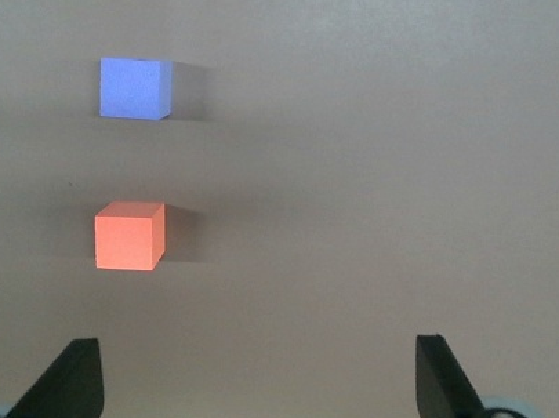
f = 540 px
Q1. What vertical direction in the picture is the orange block at (130, 228) from the blue block at (135, 86), up or down?
A1. down

Q2. which way should the gripper go, right or left, to give the blue block at (135, 86) more room?
A2. right

Q3. With the wrist camera held in place, toward which side should the orange block at (130, 228) be moved to centre it horizontally in the image?
A3. right

